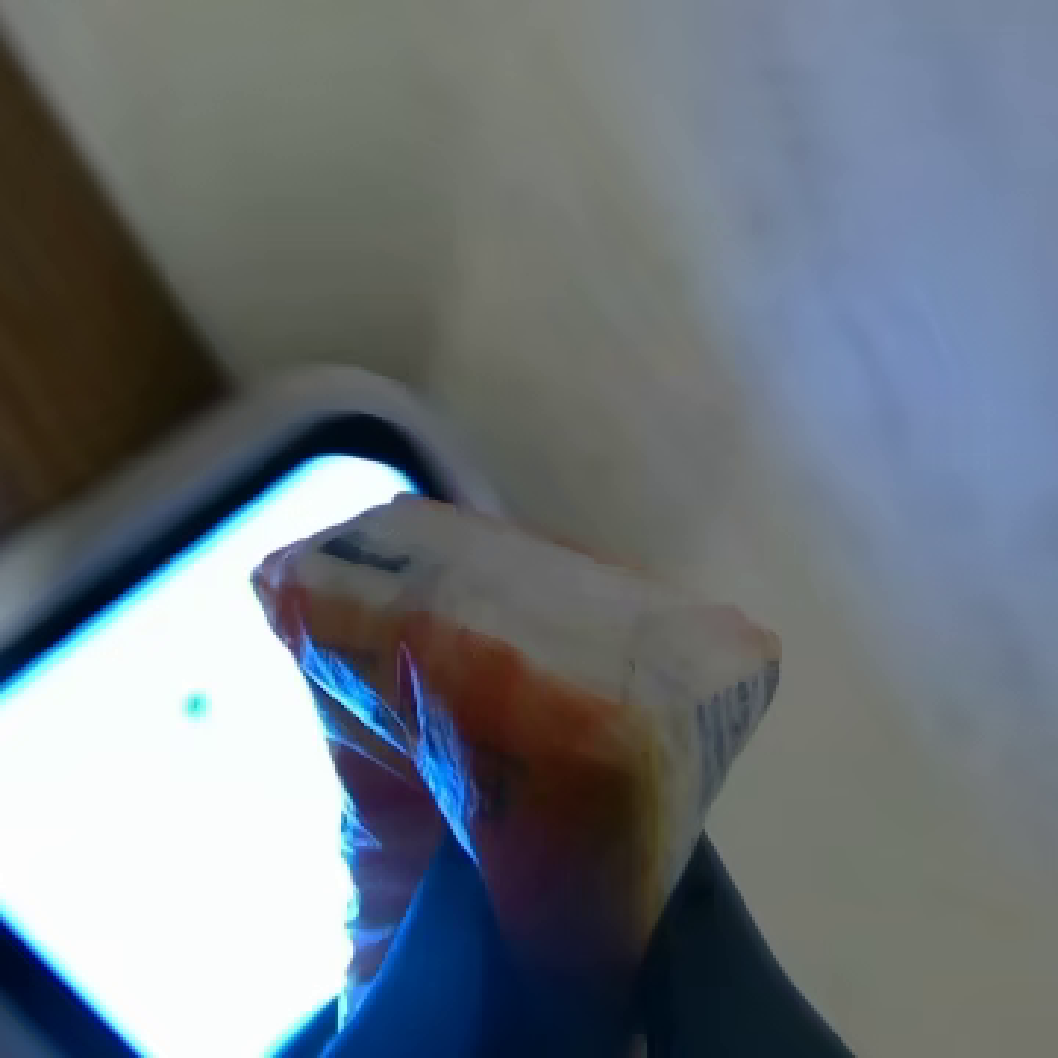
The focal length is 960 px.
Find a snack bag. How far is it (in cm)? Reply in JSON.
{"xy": [542, 692], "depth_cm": 7.6}
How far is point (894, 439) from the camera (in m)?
0.161
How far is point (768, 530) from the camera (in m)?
0.182
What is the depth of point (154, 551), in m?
0.119
